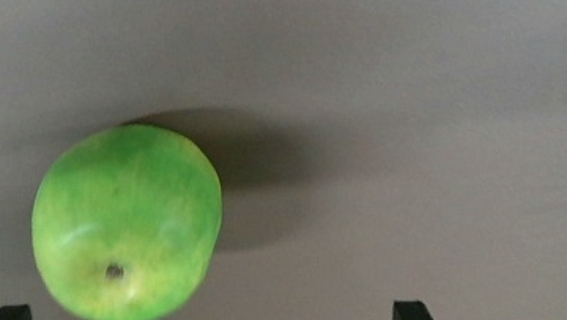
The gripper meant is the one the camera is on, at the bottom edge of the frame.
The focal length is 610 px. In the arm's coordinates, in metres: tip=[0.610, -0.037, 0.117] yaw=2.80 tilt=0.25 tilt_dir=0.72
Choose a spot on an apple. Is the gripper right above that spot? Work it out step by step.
Apple: at (129, 204)
Going straight down, the gripper lands at: (260, 134)
Offset right in the picture ≈ -0.044 m
Offset up in the picture ≈ -0.005 m
Picture right, in the arm's axes = (cos(yaw), sin(yaw)) = (cos(2.80), sin(2.80)) = (-0.942, 0.335)
Picture up, in the arm's axes = (-sin(yaw), cos(yaw)) = (-0.335, -0.942)
Move = offset right · picture right + offset up · picture up = -0.044 · (-0.942, 0.335) + (-0.005) · (-0.335, -0.942) = (0.043, -0.010) m
Target = tip + move = (0.610, -0.037) + (0.043, -0.010) = (0.653, -0.047) m
Distance to move = √(0.043² + (-0.010)²) = 0.044 m
Lined up (within 0.02 m)? 0.044 ≥ 0.02, so no
